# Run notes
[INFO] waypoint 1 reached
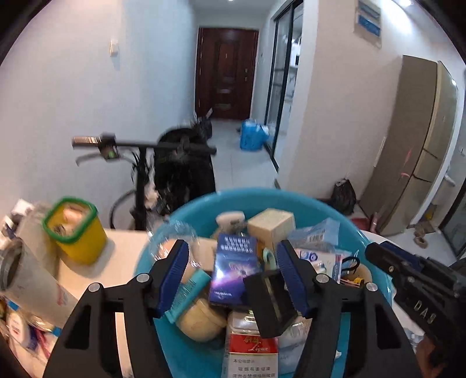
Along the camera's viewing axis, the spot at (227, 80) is three hundred eight centimetres out.
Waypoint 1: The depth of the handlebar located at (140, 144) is forty-seven centimetres.
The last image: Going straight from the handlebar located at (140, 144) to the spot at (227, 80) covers three hundred forty-one centimetres.
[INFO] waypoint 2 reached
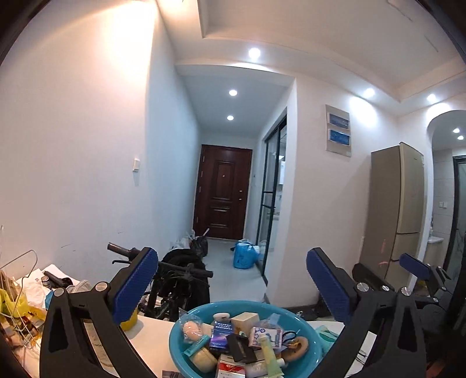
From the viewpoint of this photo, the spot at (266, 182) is two hundred eighty-five centimetres away.
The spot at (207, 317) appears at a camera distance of forty centimetres.
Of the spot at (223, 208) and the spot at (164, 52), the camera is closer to the spot at (164, 52).
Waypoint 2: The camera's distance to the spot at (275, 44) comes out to one hundred eleven centimetres.
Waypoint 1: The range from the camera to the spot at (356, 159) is one hundred thirty-three centimetres.
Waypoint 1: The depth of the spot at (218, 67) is two hundred eighty-nine centimetres.
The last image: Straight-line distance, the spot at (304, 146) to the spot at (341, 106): seventy-three centimetres.
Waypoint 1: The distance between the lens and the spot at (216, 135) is two hundred eighty-nine centimetres.
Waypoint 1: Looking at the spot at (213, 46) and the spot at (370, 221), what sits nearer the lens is the spot at (370, 221).
